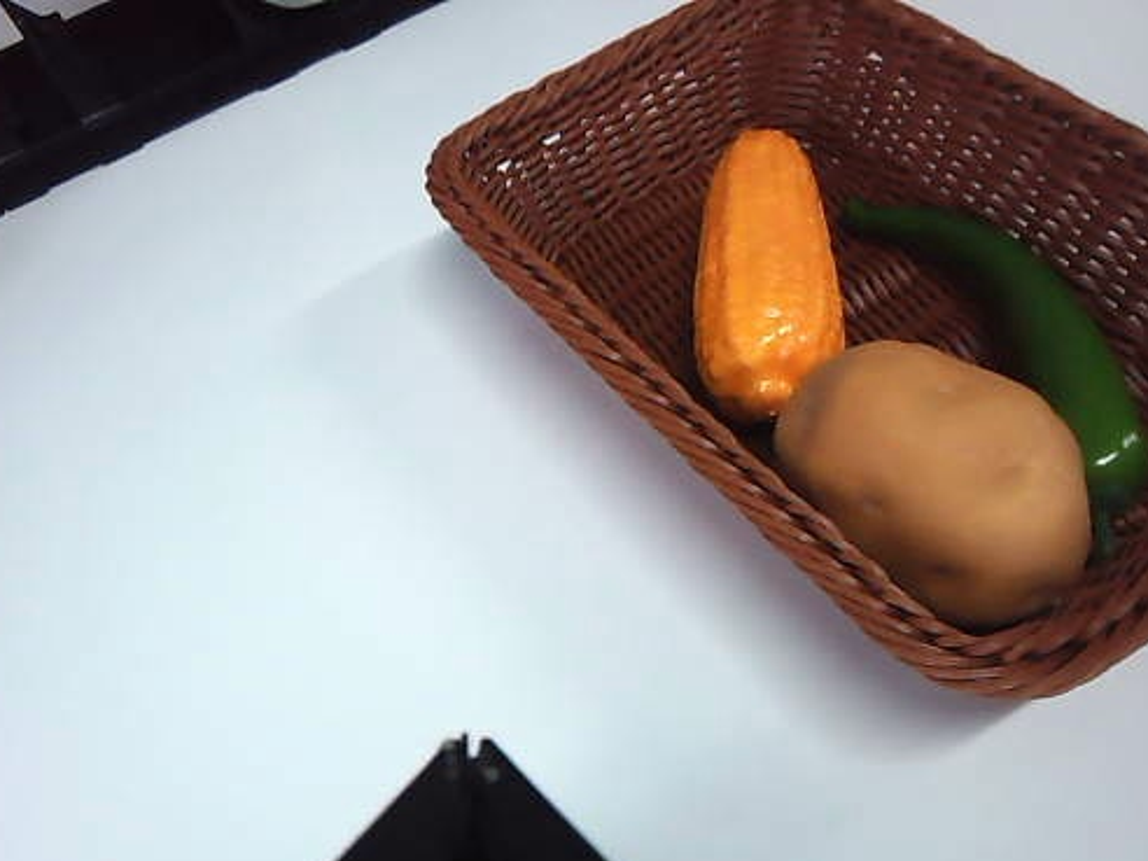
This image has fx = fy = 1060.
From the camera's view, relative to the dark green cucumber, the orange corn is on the left.
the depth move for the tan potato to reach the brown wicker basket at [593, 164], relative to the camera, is farther
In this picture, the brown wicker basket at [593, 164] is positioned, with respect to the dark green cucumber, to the left.
